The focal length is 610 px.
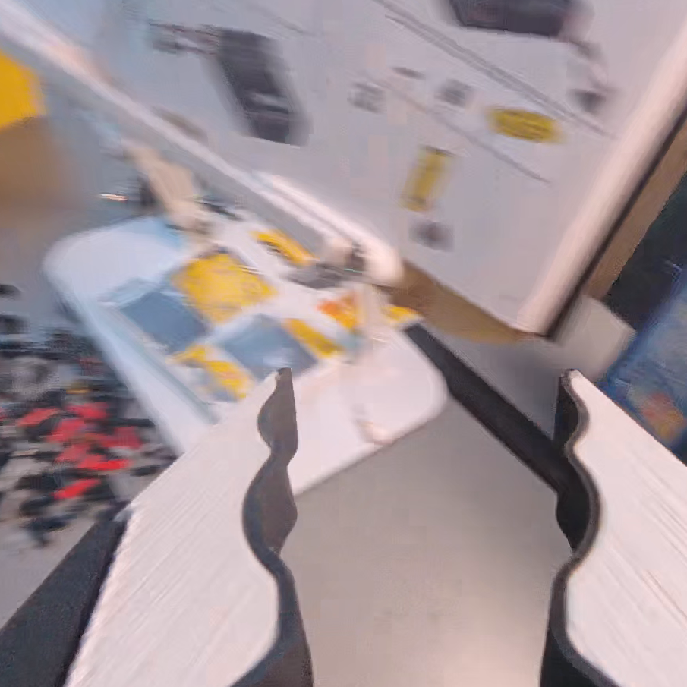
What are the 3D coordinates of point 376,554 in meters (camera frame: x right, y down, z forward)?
(0.019, 0.119, 0.325)

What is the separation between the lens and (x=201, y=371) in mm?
377

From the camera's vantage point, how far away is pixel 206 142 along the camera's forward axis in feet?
0.838

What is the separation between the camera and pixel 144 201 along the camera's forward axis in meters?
0.471

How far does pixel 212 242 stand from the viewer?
0.445m

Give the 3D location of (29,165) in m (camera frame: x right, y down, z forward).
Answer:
(-0.210, -0.114, 0.484)

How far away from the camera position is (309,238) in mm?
234

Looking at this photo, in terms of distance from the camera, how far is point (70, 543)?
0.311m

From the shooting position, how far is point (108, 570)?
8.3 cm

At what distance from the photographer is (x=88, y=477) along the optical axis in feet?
1.091

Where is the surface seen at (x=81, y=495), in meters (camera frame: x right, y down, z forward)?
(-0.131, 0.082, 0.326)

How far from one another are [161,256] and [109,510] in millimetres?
183

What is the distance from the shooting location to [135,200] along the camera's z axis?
0.466 m
